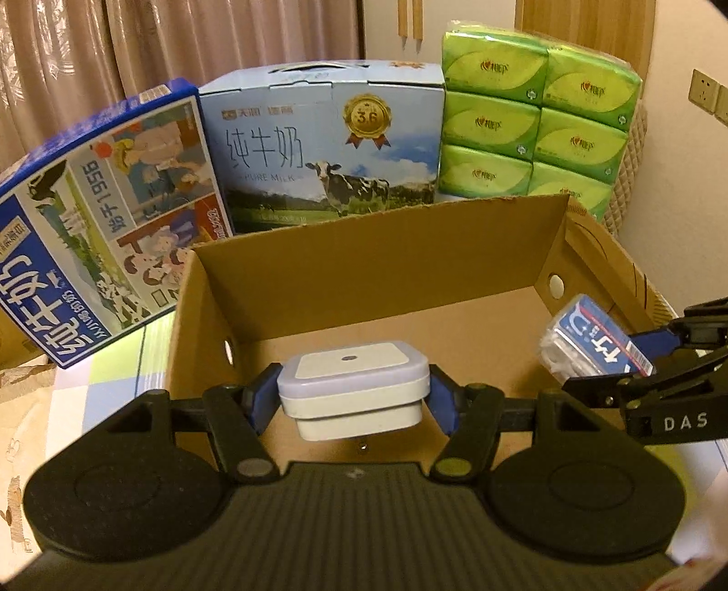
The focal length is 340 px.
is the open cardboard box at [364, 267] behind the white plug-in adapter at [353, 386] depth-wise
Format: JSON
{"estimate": true}
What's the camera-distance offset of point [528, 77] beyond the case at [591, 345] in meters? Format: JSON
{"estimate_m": 0.153}
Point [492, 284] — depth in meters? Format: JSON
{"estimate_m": 0.335}
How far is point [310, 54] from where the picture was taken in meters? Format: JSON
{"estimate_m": 1.014}
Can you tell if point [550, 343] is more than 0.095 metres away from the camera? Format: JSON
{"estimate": true}
